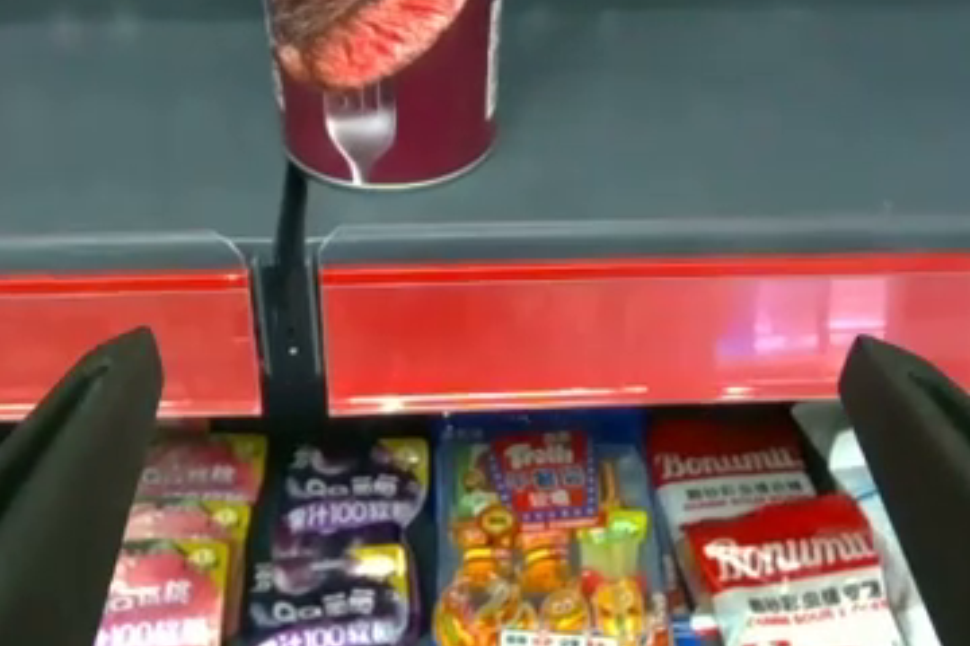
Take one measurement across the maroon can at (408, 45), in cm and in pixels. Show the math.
Physical span ≈ 5.8 cm
Edge pixels: (273, 45), (497, 45)
Span in pixels = 497 - 273 = 224 px
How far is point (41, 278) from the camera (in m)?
0.227
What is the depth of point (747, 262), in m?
0.228
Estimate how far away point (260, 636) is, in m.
0.587
